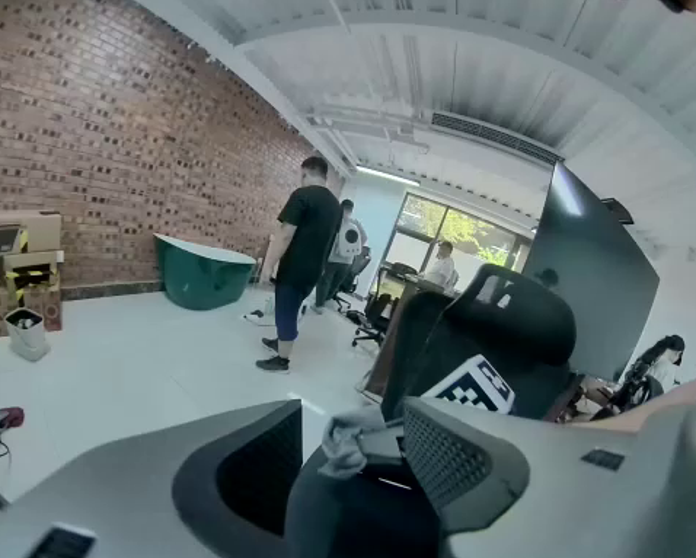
**What distance separates the chair at (508, 329) from the camera?**
0.39 m.

**what is distance of the surface at (369, 420) to the camera**
0.29 m.

**whether the person at (307, 264) is farther from the viewer than the cloth at (345, 440)**
Yes.

**Determine whether the surface at (424, 171) is positioned farther from the camera than the surface at (412, 245).**
No.

